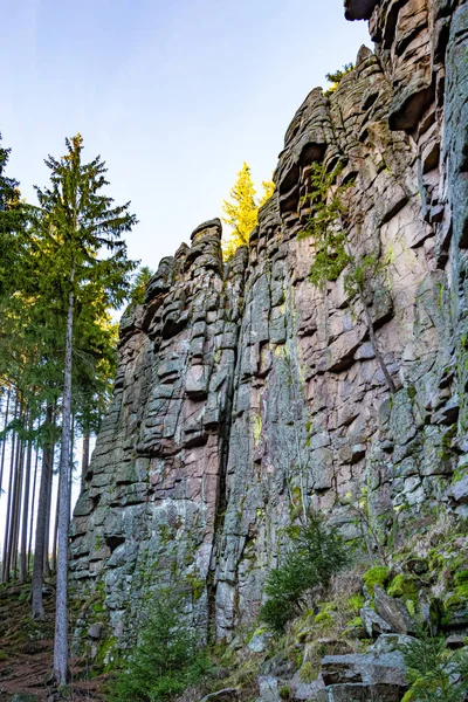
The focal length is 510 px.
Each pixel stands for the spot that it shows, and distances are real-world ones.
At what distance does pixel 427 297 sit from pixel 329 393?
4123 millimetres

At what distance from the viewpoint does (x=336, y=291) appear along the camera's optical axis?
16406 mm

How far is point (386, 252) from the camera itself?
14.8 metres

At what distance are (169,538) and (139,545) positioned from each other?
1.22 meters

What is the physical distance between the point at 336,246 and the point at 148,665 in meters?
12.6

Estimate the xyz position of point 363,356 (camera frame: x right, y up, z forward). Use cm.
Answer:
(366, -15, 1455)

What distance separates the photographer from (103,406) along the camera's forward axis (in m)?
21.7

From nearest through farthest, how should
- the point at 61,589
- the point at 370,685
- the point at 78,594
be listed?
the point at 370,685 < the point at 61,589 < the point at 78,594

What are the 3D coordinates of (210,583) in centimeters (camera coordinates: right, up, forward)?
(-75, -729, 1616)

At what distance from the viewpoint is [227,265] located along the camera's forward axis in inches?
910

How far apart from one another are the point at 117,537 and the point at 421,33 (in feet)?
59.9

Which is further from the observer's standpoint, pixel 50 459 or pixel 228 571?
pixel 50 459

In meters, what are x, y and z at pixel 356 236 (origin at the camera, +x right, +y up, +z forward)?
(3.87, 3.61, 16.30)

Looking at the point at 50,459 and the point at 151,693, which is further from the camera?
the point at 50,459

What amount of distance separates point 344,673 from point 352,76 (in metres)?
20.3

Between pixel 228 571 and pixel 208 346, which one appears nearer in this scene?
pixel 228 571

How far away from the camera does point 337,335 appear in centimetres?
1575

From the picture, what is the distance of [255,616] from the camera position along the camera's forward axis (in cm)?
1400

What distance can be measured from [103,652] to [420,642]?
14.8 meters

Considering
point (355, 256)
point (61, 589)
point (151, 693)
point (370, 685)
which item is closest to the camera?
point (370, 685)

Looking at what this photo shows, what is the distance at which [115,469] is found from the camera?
69.2 ft

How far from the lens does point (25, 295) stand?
59.2ft

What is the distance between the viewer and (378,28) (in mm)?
15492
